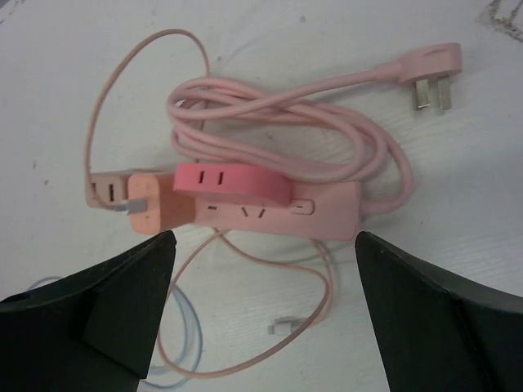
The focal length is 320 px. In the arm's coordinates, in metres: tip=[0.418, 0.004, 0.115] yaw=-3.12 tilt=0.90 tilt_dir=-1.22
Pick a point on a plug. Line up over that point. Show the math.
Plug: pixel (435, 63)
Spot straight below the gripper: (308, 223)
Offset right in the picture ≈ 0.075 m
Offset up in the picture ≈ 0.096 m
Picture right, in the arm's axes = (cos(yaw), sin(yaw)) = (cos(-3.12), sin(-3.12)) = (-1.000, -0.022)
Picture up, in the arm's axes = (-sin(yaw), cos(yaw)) = (0.022, -1.000)
Move = offset right × picture right + offset up × picture up = 0.075 × (-1.000, -0.022) + 0.096 × (0.022, -1.000) = (-0.073, -0.098) m
Target = tip + move = (0.418, 0.004) + (-0.073, -0.098) = (0.345, -0.094) m
Length of the move = √((-0.073)² + (-0.098)²) = 0.122 m
Lined up before moving (within 0.02 m)? 0.122 ≥ 0.02, so no
